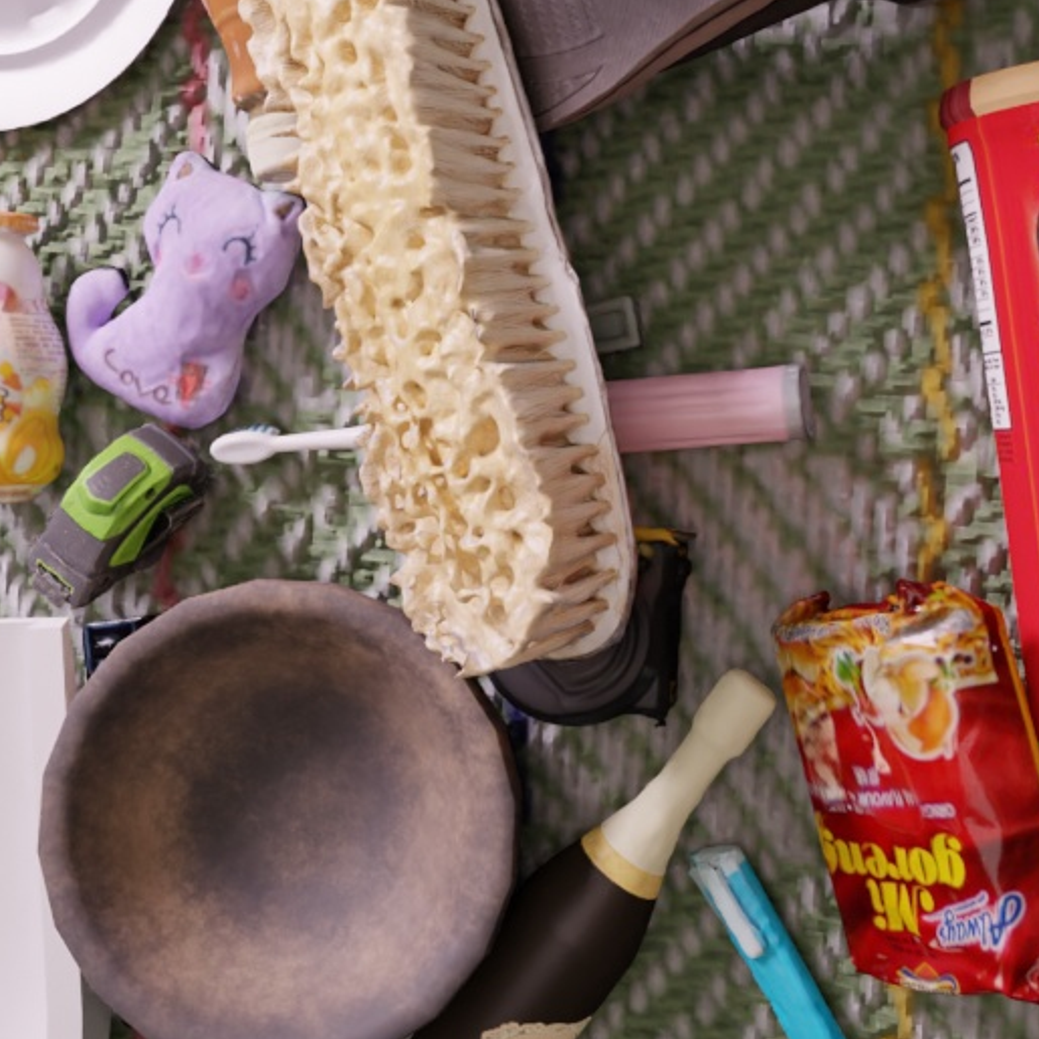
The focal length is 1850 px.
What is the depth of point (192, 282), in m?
0.673
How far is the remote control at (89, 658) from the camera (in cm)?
69.5
